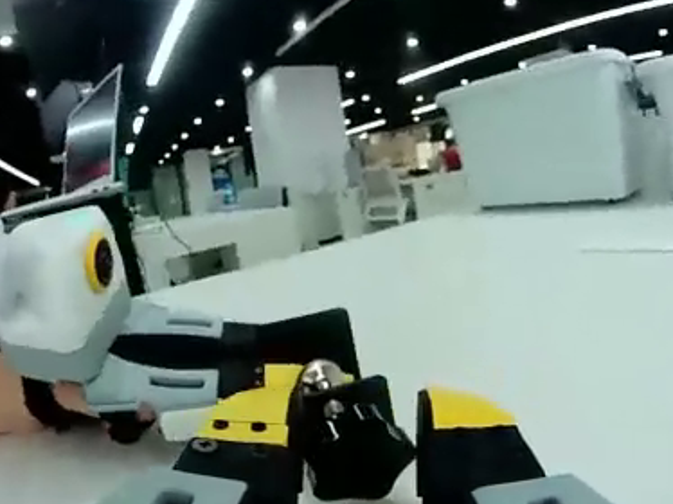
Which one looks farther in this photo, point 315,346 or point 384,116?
point 384,116

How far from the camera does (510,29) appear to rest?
4073 millimetres

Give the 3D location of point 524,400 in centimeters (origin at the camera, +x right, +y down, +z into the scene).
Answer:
(9.2, 7.8, 16.5)

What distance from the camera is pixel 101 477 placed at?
5.60 inches

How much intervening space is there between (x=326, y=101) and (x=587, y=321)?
4.726 m

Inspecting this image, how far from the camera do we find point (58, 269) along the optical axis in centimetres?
12.5

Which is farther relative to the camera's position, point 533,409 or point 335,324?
point 335,324

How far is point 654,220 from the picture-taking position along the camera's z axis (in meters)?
0.398

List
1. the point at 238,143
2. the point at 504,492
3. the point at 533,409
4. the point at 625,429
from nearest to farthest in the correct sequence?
the point at 504,492
the point at 625,429
the point at 533,409
the point at 238,143

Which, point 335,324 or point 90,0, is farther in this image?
point 90,0

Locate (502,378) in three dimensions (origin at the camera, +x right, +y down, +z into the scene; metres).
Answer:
(0.091, 0.074, 0.190)

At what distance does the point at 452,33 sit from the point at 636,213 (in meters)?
5.056

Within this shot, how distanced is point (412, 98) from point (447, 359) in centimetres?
536.1

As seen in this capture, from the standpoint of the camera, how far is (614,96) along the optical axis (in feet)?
1.598

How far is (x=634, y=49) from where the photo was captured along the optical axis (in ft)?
11.510

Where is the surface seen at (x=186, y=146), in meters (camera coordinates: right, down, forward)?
(-2.374, -1.581, 5.440)

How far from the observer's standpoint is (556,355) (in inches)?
7.63

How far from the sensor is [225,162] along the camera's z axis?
17.917 ft

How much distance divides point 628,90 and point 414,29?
4731 millimetres

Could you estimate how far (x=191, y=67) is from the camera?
173.94 inches

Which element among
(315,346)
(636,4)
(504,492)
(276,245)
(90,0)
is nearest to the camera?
(504,492)

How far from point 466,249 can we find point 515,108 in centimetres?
34.6

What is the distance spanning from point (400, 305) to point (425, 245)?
0.860 feet
